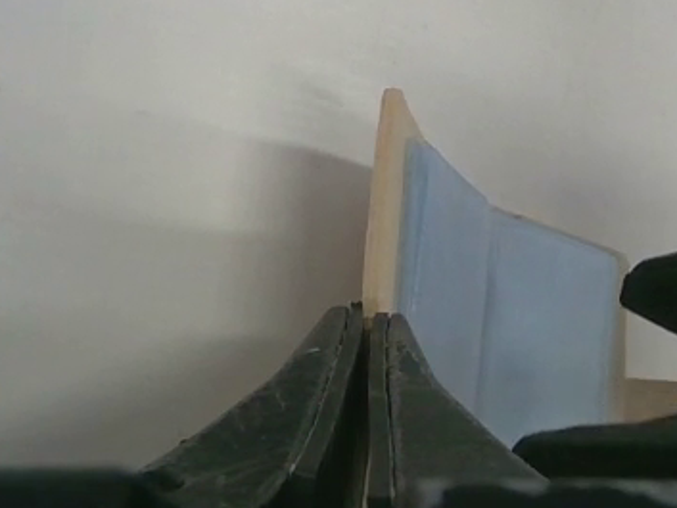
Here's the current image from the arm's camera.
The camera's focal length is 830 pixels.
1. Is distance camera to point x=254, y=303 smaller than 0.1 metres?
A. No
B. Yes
A.
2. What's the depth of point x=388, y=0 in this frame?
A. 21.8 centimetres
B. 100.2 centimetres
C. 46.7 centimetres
A.
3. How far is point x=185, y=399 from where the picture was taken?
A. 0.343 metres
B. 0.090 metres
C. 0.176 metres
C.
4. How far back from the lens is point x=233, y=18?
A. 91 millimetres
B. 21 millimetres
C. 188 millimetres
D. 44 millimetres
C.
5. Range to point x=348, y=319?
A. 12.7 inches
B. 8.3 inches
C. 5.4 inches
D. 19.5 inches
C.
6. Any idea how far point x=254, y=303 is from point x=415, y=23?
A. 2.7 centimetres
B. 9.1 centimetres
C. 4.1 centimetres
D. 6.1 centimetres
B.
